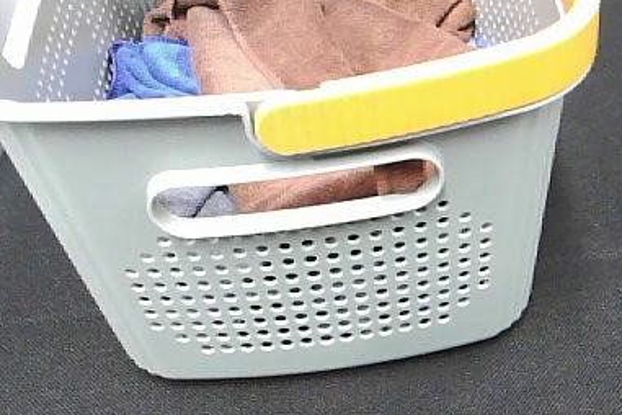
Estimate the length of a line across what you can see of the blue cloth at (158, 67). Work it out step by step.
Physical span ≈ 5.1 cm
Edge pixels: (114, 69), (192, 66)
Apparent span = √((192 − 114)² + (69 − 66)²) = 78 px
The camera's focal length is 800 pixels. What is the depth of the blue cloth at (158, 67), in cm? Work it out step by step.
Depth = focal length × physical span ÷ apparent span = 800 × 5.1 ÷ 78 = 52.3 cm
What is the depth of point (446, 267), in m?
0.385
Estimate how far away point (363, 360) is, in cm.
43.1
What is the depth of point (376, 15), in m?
0.541
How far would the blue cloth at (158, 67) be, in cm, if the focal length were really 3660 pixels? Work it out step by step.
Depth = focal length × physical span ÷ apparent span = 3660 × 5.1 ÷ 78 = 239.3 cm
